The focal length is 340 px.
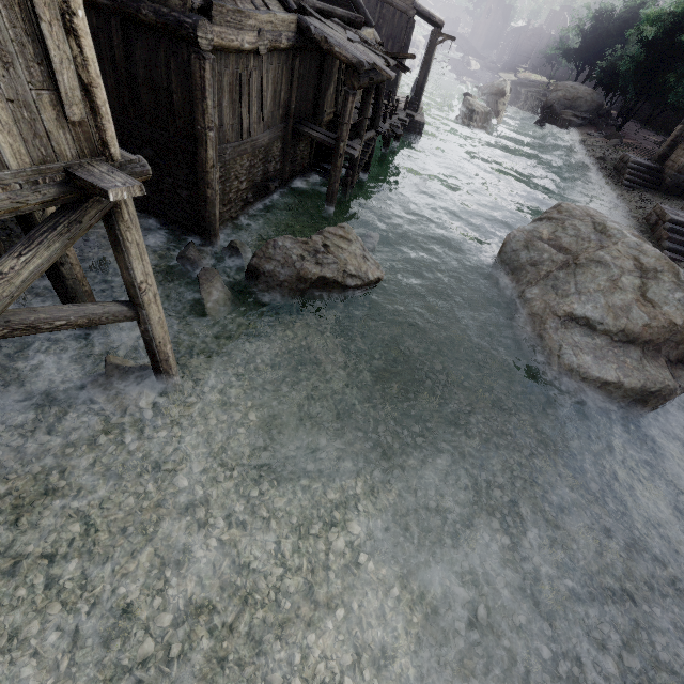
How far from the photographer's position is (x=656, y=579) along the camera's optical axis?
267 inches

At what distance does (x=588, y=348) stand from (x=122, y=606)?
11.8m

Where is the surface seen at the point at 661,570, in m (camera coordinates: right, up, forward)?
(6.47, -4.63, 6.93)

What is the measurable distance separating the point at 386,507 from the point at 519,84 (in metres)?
79.7

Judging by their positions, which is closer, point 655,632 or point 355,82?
point 655,632

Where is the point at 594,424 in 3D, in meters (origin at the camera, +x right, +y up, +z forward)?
(7.02, -2.30, 9.50)

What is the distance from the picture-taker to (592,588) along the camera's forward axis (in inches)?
255

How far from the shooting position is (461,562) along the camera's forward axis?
6324 millimetres

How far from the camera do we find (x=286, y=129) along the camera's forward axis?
41.5 feet

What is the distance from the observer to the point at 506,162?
91.3ft

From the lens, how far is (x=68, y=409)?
256 inches

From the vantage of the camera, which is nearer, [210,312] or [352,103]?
[210,312]

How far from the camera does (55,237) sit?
4.04 meters

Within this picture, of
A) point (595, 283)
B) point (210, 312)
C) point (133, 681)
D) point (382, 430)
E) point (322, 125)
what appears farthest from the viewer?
point (322, 125)

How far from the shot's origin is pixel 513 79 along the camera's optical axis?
65.2 m

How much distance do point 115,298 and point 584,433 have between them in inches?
498

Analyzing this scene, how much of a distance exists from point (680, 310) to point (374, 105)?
13.8 metres

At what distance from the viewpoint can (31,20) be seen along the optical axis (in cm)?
312

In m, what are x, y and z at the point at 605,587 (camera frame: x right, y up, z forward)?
(5.04, -4.69, 6.54)

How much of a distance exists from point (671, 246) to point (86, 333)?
82.9ft

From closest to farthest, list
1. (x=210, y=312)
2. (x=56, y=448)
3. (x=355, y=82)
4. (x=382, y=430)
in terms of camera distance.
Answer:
(x=56, y=448), (x=382, y=430), (x=210, y=312), (x=355, y=82)

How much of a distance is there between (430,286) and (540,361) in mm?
4509

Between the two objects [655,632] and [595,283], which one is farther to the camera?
[595,283]
